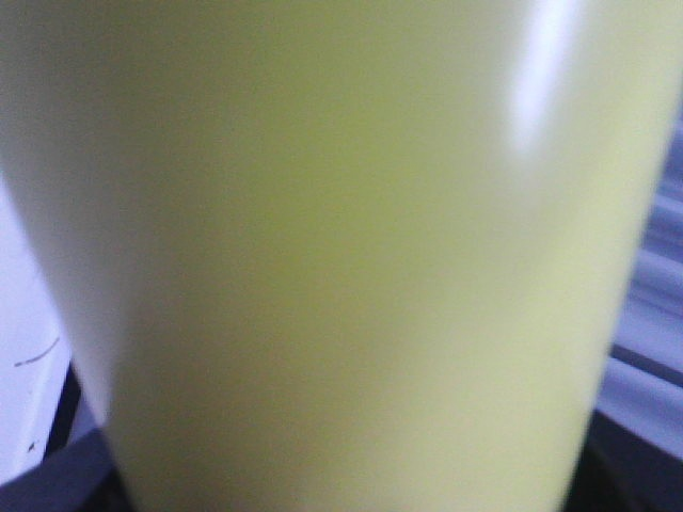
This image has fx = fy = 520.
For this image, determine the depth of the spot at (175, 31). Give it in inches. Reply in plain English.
The spot at (175, 31) lies at roughly 1.4 in from the camera.
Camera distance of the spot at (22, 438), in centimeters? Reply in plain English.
The range from the camera to the spot at (22, 438) is 31.7 cm.
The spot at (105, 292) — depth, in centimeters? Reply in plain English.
Measured from the camera, the spot at (105, 292) is 4.8 cm away.
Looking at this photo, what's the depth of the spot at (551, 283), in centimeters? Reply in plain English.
From the viewpoint of this photo, the spot at (551, 283) is 4.8 cm away.
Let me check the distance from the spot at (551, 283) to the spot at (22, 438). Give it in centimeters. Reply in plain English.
The Euclidean distance from the spot at (551, 283) to the spot at (22, 438) measures 35.8 cm.
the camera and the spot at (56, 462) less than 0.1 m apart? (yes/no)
Yes.
